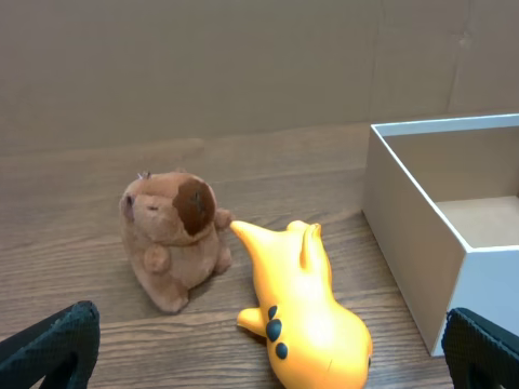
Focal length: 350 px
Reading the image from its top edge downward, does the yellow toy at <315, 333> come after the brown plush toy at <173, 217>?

Yes.

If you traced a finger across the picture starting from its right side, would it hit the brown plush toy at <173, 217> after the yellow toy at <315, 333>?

Yes.

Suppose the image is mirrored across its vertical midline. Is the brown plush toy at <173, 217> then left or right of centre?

Right.

